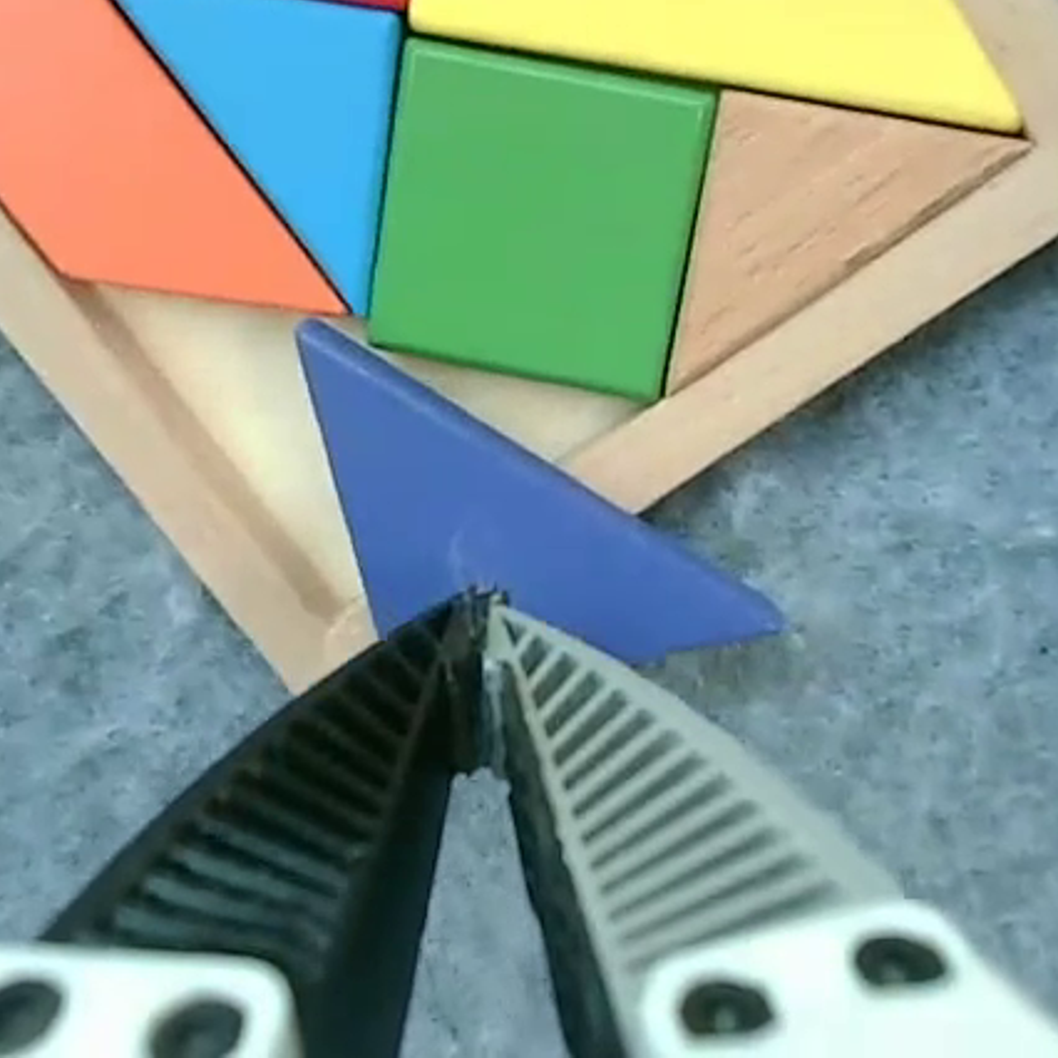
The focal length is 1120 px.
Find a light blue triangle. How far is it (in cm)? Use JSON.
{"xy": [262, 103], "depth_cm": 12.8}
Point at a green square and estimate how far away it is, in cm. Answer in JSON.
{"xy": [535, 214], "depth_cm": 12.8}
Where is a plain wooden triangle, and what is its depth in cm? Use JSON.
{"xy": [820, 202], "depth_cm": 12.5}
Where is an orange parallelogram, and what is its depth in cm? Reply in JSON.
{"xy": [28, 103], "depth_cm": 13.1}
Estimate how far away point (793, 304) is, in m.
0.128
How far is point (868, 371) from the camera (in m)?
0.139
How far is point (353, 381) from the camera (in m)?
0.132
